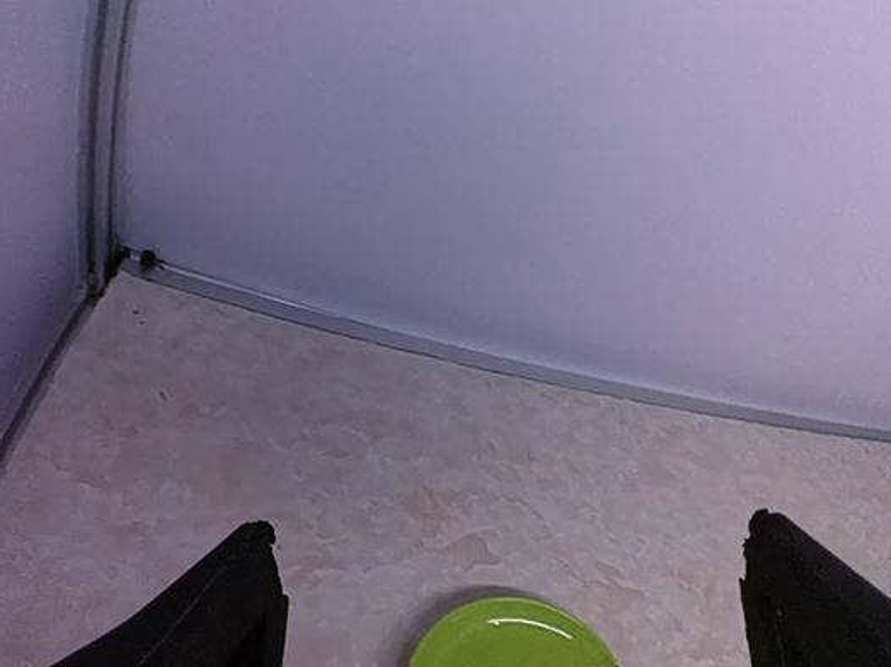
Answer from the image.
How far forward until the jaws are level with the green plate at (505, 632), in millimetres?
136
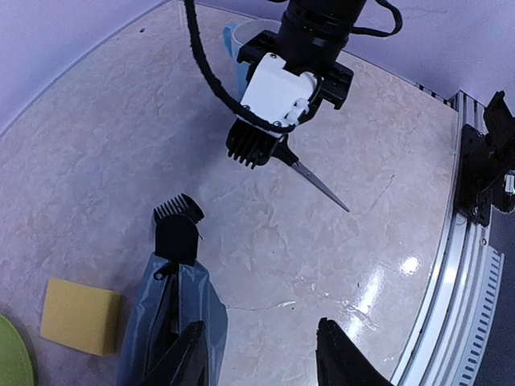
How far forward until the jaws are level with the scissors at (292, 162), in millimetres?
280
